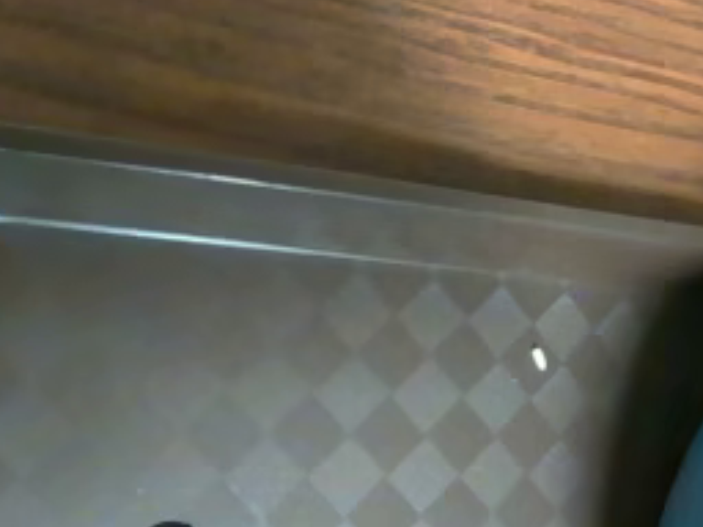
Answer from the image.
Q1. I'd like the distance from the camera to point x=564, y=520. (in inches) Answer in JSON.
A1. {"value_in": 8.3}

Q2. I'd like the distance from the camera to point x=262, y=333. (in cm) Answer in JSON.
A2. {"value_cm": 19.2}

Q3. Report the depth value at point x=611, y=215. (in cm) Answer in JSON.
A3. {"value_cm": 21.6}

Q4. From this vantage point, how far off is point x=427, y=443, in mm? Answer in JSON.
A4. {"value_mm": 202}

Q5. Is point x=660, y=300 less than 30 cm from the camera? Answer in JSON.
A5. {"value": true}

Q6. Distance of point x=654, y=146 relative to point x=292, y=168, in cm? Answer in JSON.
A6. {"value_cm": 10.3}

